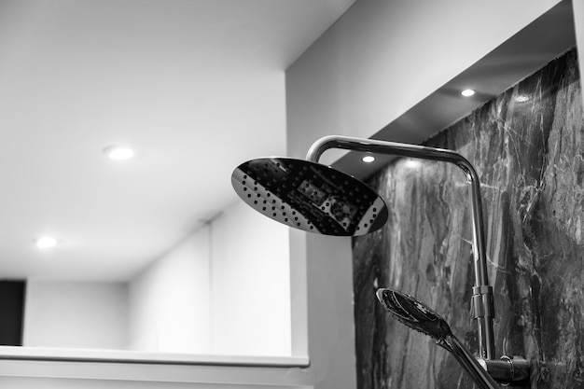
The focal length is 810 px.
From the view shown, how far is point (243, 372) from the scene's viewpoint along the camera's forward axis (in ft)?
6.21

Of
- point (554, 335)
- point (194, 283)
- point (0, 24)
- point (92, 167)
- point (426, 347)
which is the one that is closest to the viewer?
point (554, 335)

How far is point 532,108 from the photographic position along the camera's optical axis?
1.45 m

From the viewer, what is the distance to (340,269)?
2053 millimetres

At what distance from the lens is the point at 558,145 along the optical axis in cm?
136

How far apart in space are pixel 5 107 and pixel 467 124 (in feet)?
5.12

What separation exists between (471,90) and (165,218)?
2459 millimetres

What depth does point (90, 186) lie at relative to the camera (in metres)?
3.34

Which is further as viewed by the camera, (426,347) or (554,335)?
(426,347)

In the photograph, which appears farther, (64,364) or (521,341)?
(64,364)

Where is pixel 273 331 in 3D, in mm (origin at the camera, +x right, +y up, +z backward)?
(-67, -508, -3016)

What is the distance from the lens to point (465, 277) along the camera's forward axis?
1.59 m

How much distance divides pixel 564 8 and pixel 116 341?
4.46 meters

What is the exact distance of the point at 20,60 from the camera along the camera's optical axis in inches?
88.7

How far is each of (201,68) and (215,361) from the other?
0.86 m

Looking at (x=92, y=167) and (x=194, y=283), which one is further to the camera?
(x=194, y=283)

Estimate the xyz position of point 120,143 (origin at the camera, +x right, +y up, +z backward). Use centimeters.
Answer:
(-61, 18, -288)

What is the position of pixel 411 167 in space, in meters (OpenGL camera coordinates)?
(0.27, 0.06, -1.83)

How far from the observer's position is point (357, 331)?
2.00 meters

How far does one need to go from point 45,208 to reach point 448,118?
2431mm

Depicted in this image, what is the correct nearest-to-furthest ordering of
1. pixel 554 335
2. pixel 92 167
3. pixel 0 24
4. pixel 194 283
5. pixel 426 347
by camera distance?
pixel 554 335 → pixel 426 347 → pixel 0 24 → pixel 92 167 → pixel 194 283

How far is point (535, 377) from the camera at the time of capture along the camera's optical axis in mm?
1357

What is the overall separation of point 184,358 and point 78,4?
2.89 ft
